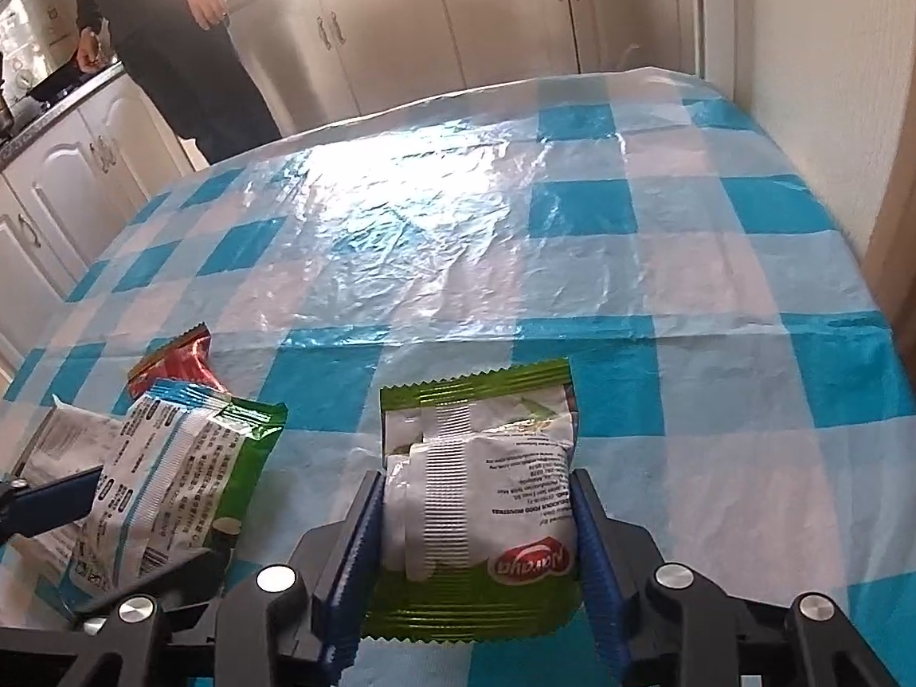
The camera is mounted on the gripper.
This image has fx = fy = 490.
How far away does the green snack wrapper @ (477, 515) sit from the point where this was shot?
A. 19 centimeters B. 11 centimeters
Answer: B
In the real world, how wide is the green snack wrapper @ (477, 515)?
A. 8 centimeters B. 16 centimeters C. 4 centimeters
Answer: C
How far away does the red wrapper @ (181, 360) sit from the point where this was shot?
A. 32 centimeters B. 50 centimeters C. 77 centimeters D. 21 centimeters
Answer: D
